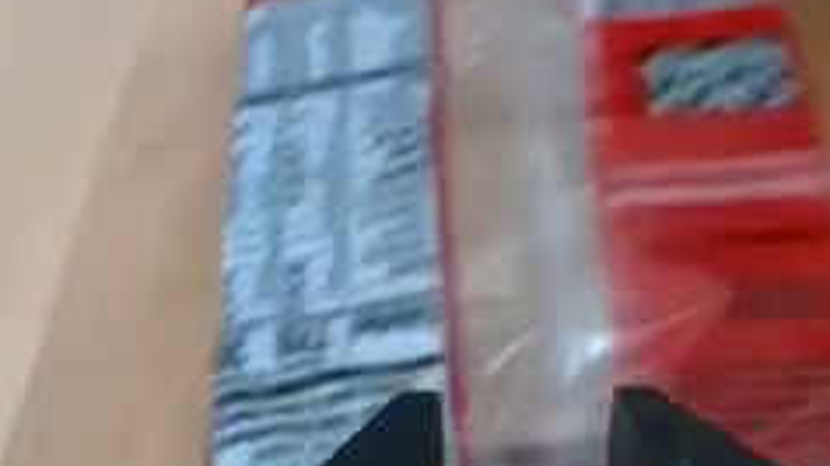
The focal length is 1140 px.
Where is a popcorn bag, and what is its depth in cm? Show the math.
Pixel: (537, 215)
Edges: (227, 265), (821, 146)
Span in the image = √((821 - 227)² + (265 - 146)²) = 606 px
Physical span ≈ 9.4 cm
Depth = focal length · physical span / span in the image = 1140 · 9.4 / 606 = 17.7 cm
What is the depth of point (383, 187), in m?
0.181
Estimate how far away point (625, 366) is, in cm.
15.5
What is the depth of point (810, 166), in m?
0.170
